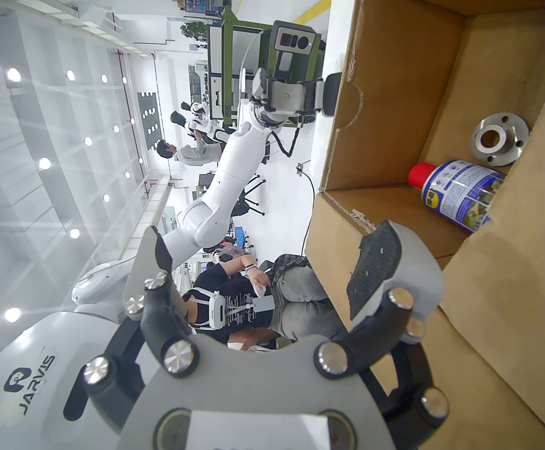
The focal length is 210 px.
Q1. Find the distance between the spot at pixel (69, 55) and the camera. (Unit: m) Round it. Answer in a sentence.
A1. The spot at pixel (69, 55) sits about 3.6 meters away.

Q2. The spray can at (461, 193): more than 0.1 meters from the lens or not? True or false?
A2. True

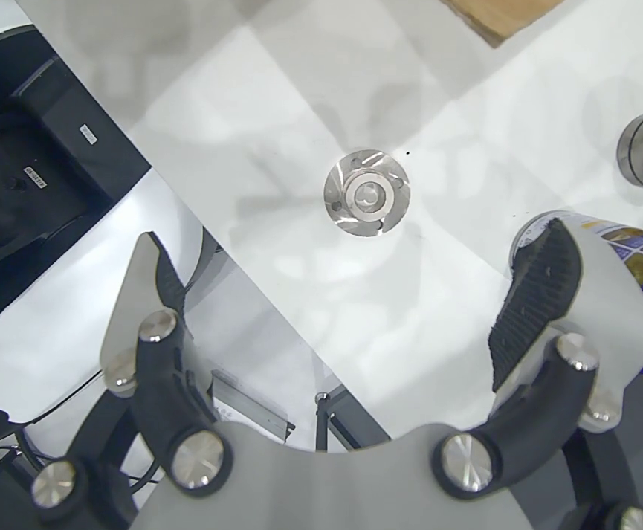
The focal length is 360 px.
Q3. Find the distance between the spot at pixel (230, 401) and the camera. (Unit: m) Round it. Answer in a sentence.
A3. The spot at pixel (230, 401) sits about 0.9 meters away.

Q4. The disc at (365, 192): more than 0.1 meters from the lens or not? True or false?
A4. True

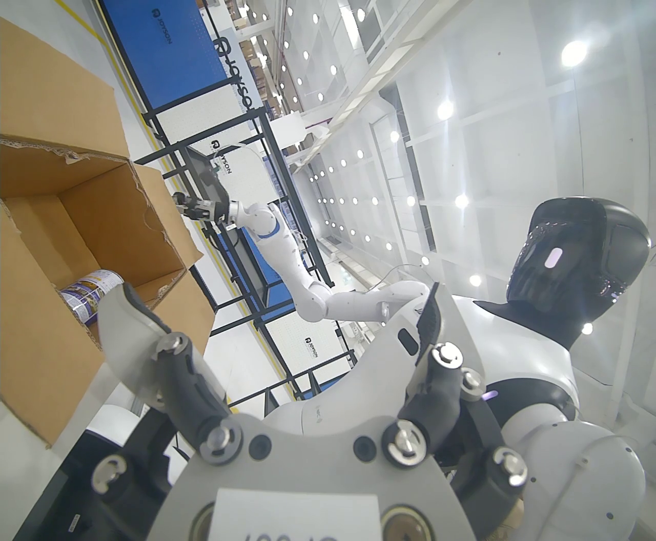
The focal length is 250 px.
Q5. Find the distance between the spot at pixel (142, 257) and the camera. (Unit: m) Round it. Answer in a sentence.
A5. The spot at pixel (142, 257) sits about 0.5 meters away.

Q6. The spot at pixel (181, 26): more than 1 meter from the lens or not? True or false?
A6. True

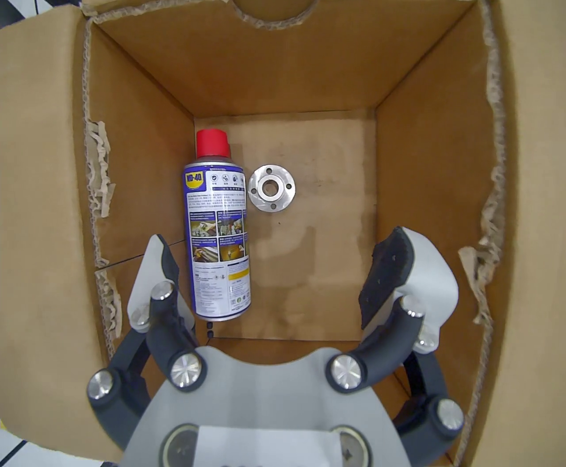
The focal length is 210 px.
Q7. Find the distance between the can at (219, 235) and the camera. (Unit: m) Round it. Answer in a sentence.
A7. The can at (219, 235) sits about 0.2 meters away.

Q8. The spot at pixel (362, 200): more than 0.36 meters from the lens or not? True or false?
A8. False

